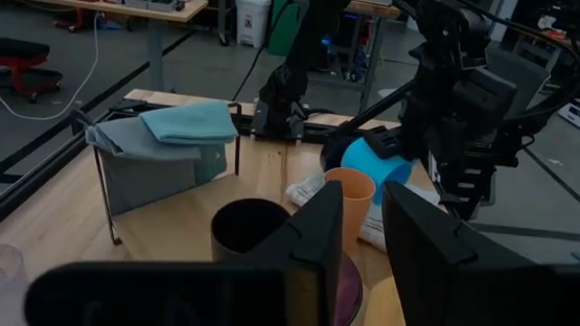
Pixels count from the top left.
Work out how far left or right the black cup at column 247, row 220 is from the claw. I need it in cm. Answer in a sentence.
Laterally, the black cup at column 247, row 220 lies away from the gripper tips by 10.5 cm to the left.

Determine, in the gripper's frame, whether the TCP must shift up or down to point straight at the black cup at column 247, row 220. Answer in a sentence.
In the gripper's own frame, the vertical direction toward the black cup at column 247, row 220 is down.

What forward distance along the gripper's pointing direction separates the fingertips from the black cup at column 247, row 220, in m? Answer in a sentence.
In the pointing direction, the distance still to close between the jaws and the black cup at column 247, row 220 is 0.208 m.

